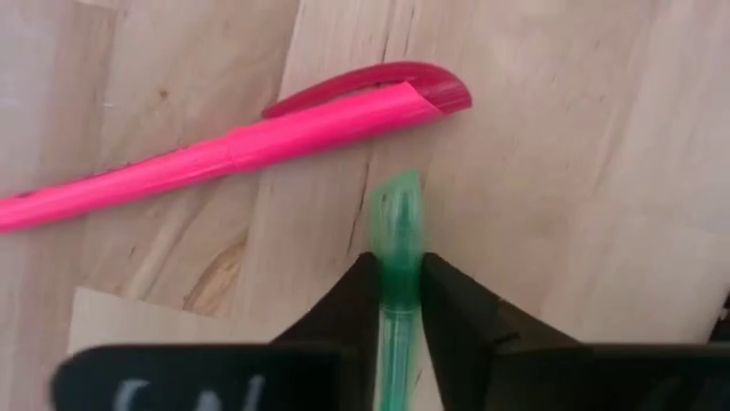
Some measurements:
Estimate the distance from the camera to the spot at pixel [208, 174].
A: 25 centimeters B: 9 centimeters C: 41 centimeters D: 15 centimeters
B
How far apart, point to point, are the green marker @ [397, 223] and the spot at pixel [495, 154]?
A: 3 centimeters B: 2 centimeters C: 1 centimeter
A
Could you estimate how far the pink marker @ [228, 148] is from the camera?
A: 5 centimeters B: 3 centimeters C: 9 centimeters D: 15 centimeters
C
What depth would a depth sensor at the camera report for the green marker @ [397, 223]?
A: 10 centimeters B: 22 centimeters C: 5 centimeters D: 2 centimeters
A
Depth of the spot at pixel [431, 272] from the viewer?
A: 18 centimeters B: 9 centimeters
B
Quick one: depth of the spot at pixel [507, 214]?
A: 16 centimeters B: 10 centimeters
B
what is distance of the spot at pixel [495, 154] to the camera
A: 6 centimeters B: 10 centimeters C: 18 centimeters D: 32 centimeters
B
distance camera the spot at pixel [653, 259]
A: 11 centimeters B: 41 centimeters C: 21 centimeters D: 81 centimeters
A
